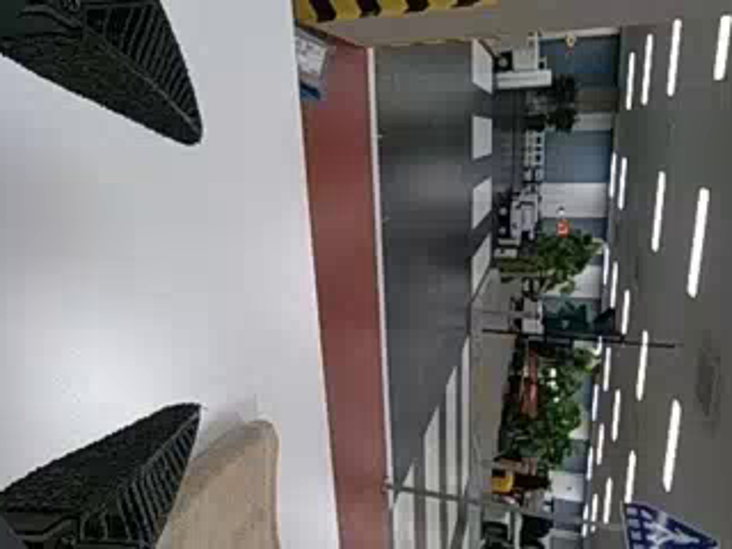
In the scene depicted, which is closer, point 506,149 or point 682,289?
point 682,289

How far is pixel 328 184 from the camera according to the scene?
8.397 feet

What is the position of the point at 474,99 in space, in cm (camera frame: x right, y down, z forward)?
(141.6, -227.0, 632.1)

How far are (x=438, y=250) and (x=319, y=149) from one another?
2612 mm

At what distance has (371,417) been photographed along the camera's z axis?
3399 millimetres

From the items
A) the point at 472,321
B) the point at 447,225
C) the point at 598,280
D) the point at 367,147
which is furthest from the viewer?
the point at 598,280

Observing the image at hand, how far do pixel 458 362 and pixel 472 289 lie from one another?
1.196 meters

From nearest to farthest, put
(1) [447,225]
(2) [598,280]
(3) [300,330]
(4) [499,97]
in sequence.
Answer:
(3) [300,330], (1) [447,225], (4) [499,97], (2) [598,280]

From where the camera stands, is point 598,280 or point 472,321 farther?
point 598,280

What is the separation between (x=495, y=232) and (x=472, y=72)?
11.200ft

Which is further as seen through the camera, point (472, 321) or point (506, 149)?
point (506, 149)

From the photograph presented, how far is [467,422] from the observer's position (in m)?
6.757

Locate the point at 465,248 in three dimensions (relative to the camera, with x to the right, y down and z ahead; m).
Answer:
(1.267, -0.332, 6.202)

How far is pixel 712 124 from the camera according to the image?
17.101 feet

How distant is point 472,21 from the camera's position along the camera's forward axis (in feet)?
6.856

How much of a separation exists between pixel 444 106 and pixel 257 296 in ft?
15.696

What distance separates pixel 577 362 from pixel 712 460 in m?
7.812

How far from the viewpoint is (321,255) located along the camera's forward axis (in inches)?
100.20

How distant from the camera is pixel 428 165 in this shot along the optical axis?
4.390 metres

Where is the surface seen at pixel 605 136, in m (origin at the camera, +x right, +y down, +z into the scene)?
(6.223, -3.601, 12.412)

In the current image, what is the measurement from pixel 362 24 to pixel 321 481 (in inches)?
79.07

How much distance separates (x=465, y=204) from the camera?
6072 millimetres

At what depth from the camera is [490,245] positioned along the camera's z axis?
27.129 feet
